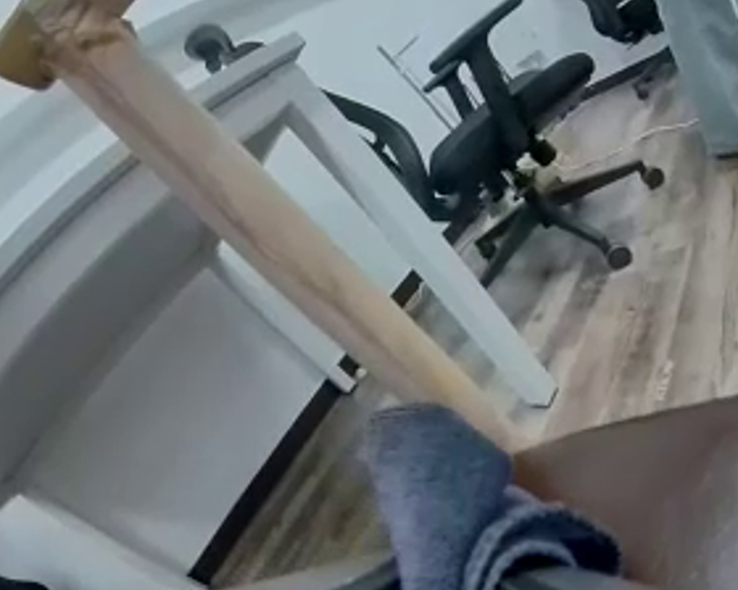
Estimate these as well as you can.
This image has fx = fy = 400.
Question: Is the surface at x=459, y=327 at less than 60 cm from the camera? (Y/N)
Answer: N.

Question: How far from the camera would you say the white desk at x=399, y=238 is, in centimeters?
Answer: 61.2 cm.

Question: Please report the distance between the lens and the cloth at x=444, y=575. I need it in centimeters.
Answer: It's roughly 7.4 cm from the lens.

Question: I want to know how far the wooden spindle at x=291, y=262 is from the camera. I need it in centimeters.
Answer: 13.3 cm from the camera.

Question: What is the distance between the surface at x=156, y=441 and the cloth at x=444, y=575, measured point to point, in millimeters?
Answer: Roughly 1399 mm in a straight line.

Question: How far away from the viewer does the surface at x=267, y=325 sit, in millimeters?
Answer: Close to 1452 mm.

